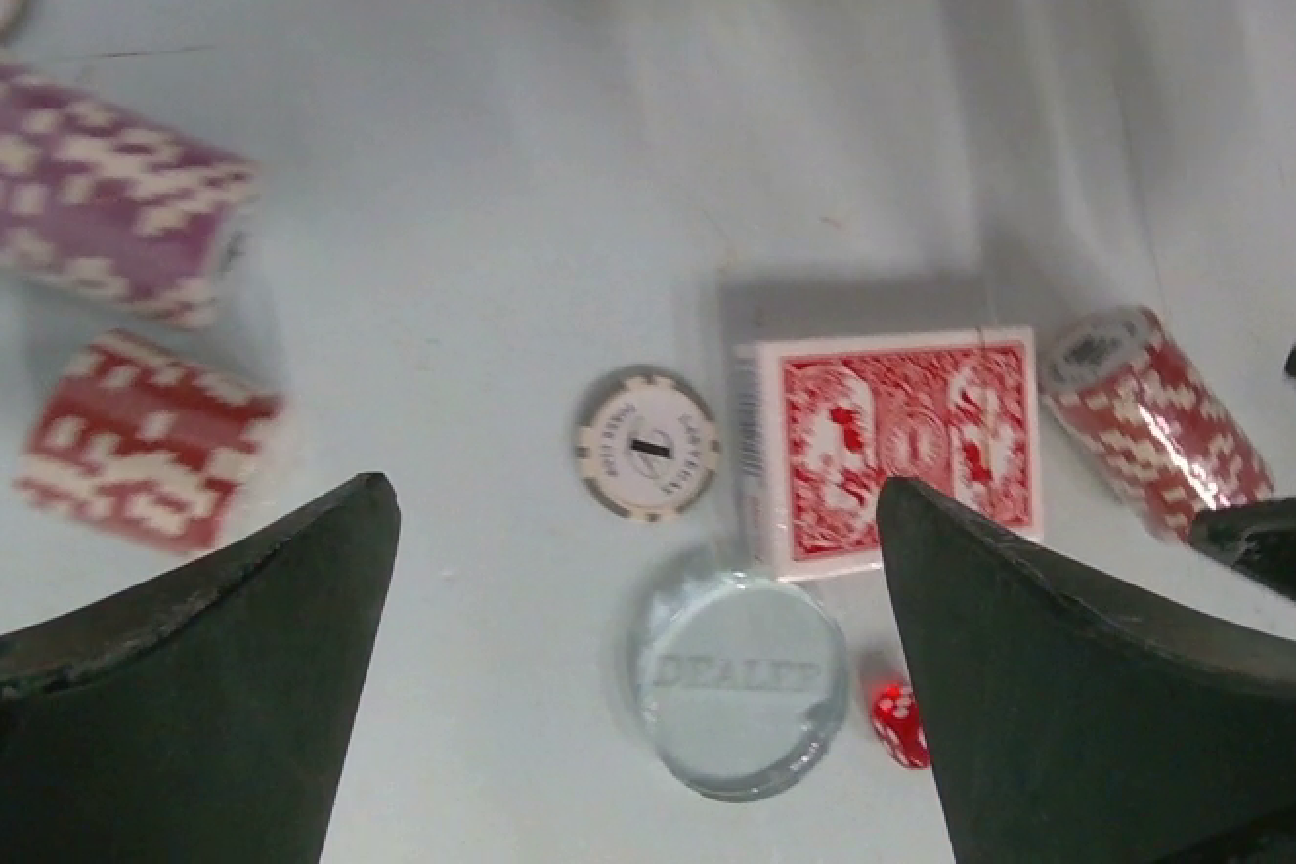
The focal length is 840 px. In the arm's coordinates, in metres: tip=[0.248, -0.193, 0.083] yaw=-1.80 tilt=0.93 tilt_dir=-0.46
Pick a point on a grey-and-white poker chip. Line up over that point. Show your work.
Grey-and-white poker chip: pixel (646, 452)
Where the gripper would land: (544, 467)
Offset right in the image ≈ 0.028 m
Offset up in the image ≈ 0.003 m
Image right, in the arm's axes = (cos(yaw), sin(yaw)) = (cos(-1.80), sin(-1.80)) = (-0.227, -0.974)
Image up, in the arm's axes = (-sin(yaw), cos(yaw)) = (0.974, -0.227)
Move = offset right × image right + offset up × image up = 0.028 × (-0.227, -0.974) + 0.003 × (0.974, -0.227) = (-0.003, -0.028) m
New position = tip + move = (0.248, -0.193) + (-0.003, -0.028) = (0.245, -0.221) m
Distance to move = √((-0.003)² + (-0.028)²) = 0.028 m
Already lined up (within 0.02 m)? 0.028 ≥ 0.02, so no
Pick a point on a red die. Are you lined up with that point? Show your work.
Red die: pixel (898, 728)
Where the gripper would land: (544, 467)
Offset right in the image ≈ 0.104 m
Offset up in the image ≈ -0.079 m
Image right, in the arm's axes = (cos(yaw), sin(yaw)) = (cos(-1.80), sin(-1.80)) = (-0.227, -0.974)
Image up, in the arm's axes = (-sin(yaw), cos(yaw)) = (0.974, -0.227)
Move = offset right × image right + offset up × image up = 0.104 × (-0.227, -0.974) + (-0.079) × (0.974, -0.227) = (-0.101, -0.083) m
New position = tip + move = (0.248, -0.193) + (-0.101, -0.083) = (0.147, -0.276) m
Distance to move = √((-0.101)² + (-0.083)²) = 0.131 m
Lined up (within 0.02 m)? 0.131 ≥ 0.02, so no
